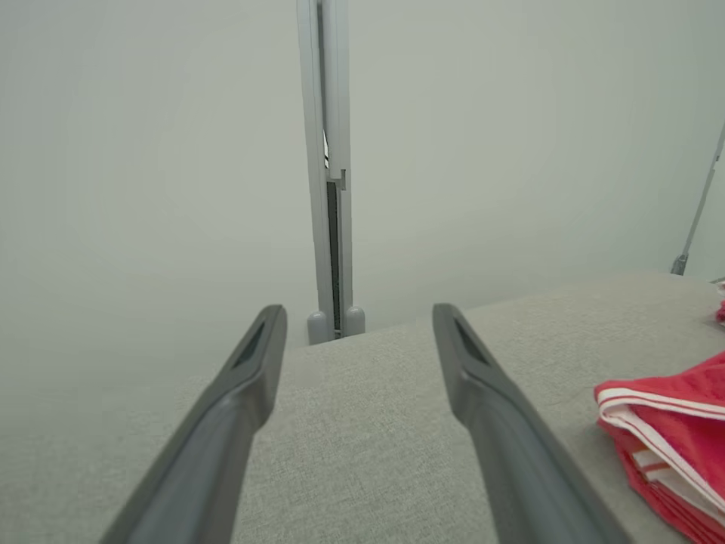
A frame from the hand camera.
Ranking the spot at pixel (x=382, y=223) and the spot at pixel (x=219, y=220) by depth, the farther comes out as the spot at pixel (x=382, y=223).
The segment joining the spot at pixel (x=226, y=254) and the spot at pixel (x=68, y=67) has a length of twelve inches.
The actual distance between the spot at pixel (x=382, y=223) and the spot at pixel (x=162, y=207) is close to fourteen inches.
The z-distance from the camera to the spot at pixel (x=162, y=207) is twenty-two inches.
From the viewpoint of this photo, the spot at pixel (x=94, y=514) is eight inches away.
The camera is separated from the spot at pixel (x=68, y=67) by eighteen inches.
